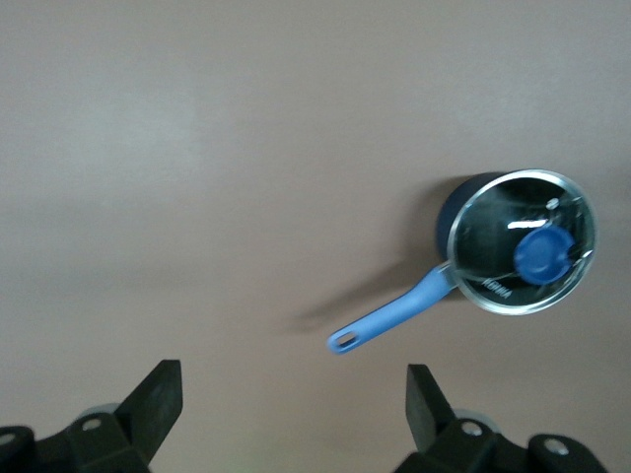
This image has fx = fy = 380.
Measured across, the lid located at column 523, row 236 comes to 167mm.
